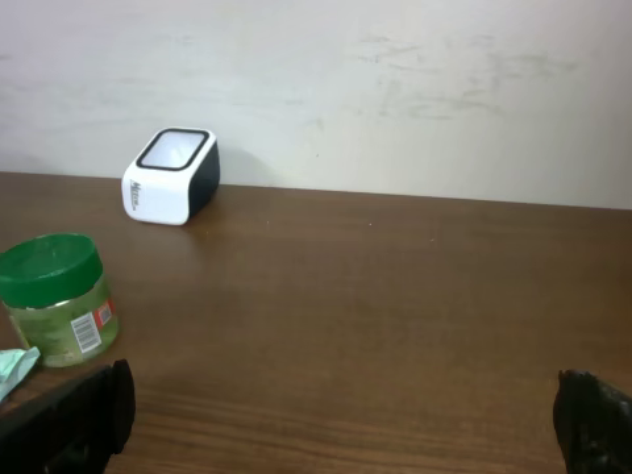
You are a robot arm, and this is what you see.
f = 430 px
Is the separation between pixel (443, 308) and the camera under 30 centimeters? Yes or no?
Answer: no
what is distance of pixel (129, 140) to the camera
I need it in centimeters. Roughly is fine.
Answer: Depth: 65 centimeters.
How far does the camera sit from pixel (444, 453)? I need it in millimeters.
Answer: Roughly 267 millimeters.
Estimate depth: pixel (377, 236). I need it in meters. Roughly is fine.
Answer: 0.52 meters or so.
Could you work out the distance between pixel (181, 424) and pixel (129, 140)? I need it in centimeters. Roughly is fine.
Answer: Just about 49 centimeters.
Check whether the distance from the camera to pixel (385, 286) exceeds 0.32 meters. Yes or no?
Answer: yes
